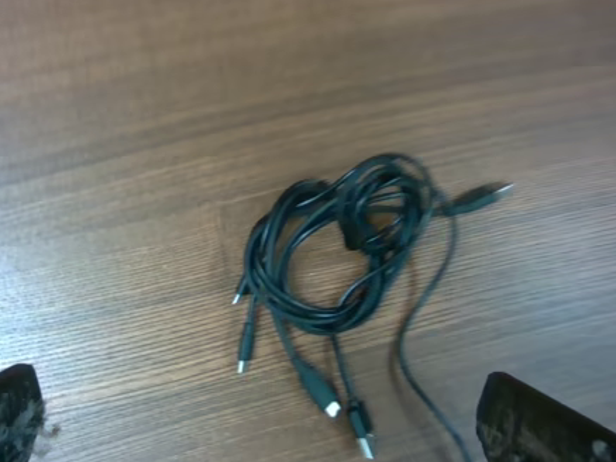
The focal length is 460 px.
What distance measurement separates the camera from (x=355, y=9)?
32.3cm

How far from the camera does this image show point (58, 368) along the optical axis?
247 mm

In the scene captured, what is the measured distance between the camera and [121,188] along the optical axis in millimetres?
272

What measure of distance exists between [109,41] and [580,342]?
1.181 feet

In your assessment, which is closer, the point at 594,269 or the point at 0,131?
the point at 0,131

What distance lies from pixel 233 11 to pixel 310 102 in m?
0.083

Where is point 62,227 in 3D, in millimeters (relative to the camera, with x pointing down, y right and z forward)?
(-2, -147, 261)

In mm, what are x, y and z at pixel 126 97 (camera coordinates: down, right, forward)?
(-85, -117, 283)

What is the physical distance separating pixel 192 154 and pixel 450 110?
176 mm

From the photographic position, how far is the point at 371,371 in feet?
0.911

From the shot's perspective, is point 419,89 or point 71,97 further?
point 419,89

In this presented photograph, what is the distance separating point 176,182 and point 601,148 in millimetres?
291

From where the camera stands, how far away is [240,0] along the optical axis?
1.013 feet

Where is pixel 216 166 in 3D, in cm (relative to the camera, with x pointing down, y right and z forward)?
(-4.0, -5.8, 28.5)

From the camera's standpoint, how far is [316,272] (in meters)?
0.283

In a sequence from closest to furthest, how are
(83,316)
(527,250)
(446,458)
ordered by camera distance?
(83,316) < (446,458) < (527,250)

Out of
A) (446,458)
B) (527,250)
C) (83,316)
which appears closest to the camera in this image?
(83,316)

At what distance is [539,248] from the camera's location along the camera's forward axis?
31.2 cm

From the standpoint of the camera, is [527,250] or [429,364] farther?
[527,250]

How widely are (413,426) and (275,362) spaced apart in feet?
0.296

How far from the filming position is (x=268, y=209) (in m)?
0.285

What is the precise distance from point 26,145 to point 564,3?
1.281ft

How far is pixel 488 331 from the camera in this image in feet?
0.968
